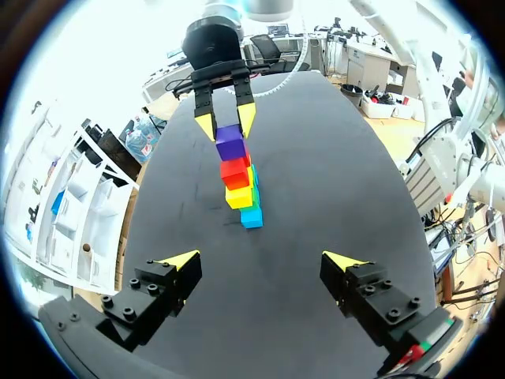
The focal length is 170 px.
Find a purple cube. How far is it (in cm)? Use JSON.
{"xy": [230, 145], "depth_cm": 17.9}
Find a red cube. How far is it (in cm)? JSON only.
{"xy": [233, 175], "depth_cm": 20.1}
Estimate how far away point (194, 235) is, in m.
0.296
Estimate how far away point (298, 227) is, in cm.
27.0
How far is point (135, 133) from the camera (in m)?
1.509
